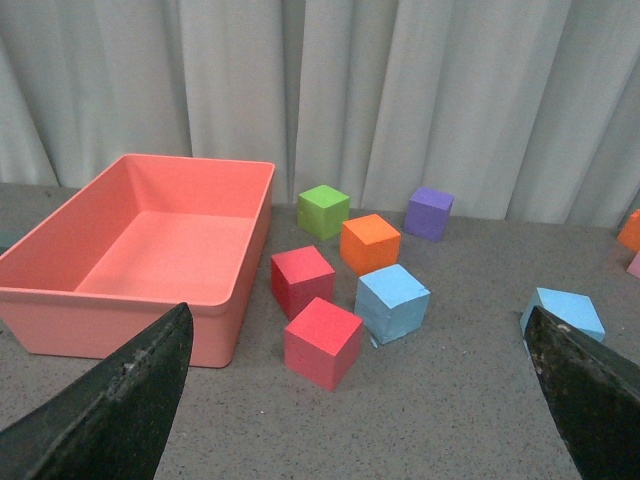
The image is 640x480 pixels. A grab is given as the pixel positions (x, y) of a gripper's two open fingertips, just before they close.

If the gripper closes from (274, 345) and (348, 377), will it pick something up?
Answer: Yes

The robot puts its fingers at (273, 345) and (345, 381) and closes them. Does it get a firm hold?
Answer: Yes

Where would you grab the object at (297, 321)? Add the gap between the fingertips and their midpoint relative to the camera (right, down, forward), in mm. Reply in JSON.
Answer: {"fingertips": [[276, 351], [363, 357]], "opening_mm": 90, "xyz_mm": [1, 112, 410]}

